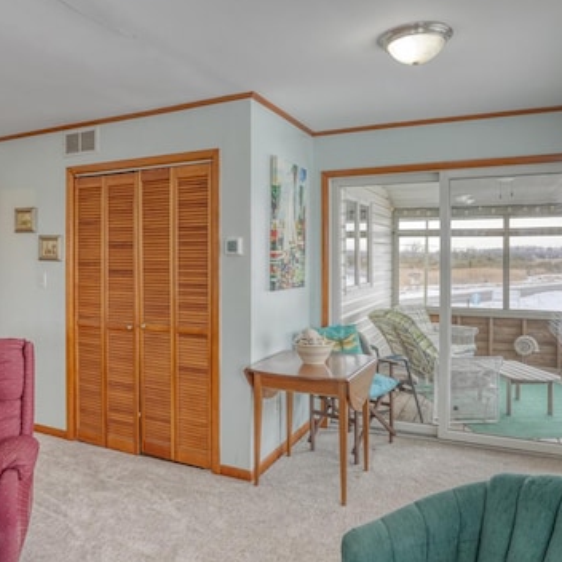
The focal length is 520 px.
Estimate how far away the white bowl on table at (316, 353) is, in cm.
331.1
